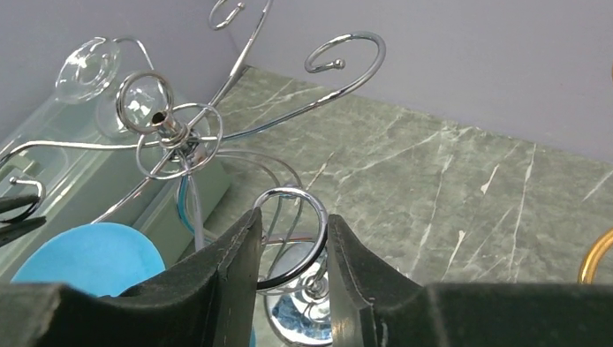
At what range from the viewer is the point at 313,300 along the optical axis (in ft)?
1.50

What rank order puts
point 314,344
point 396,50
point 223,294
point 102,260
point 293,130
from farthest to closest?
1. point 293,130
2. point 396,50
3. point 314,344
4. point 102,260
5. point 223,294

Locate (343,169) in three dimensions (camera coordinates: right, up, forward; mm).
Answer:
(55, 7, 576)

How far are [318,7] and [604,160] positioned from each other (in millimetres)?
427

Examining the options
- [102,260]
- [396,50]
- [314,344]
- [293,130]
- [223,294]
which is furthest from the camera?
[293,130]

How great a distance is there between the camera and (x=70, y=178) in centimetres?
42.0

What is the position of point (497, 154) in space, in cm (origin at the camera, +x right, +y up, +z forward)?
(25.8, 2.5, 51.5)

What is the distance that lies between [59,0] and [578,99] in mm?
664

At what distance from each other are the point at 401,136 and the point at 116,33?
1.528 feet

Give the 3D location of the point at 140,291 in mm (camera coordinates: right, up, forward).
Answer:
(-32, -23, 74)

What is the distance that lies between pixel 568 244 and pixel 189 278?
47.5 cm

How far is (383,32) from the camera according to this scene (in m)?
0.52

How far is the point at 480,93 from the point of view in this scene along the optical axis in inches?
19.76

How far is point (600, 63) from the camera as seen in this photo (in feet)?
1.27

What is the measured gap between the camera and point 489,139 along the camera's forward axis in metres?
0.53

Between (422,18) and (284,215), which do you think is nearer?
(422,18)

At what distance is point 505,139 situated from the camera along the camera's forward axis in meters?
0.52

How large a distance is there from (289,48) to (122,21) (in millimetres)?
268

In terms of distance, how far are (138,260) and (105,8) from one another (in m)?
0.53

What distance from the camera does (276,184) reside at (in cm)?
59.5

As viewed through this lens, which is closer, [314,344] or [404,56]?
[314,344]

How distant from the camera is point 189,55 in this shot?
70.5cm
